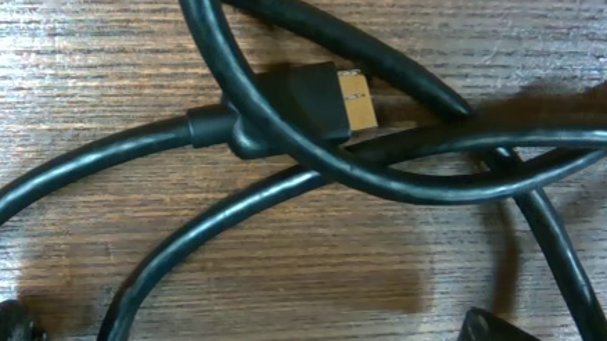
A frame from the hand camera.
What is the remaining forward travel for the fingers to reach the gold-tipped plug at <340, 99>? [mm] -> 8 millimeters in the pointing direction.
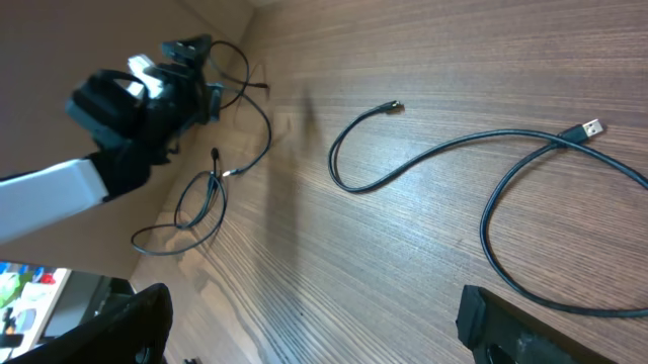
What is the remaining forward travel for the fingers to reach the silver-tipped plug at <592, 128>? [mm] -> 212 millimeters in the pointing direction.
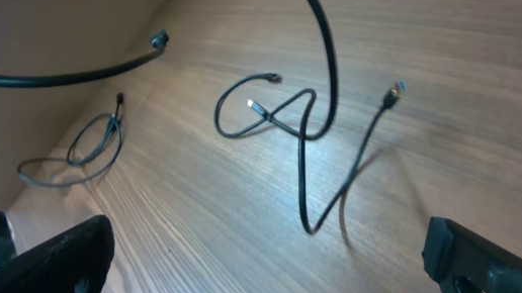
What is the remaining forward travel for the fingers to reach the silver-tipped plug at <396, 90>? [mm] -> 323 millimeters in the pointing direction.
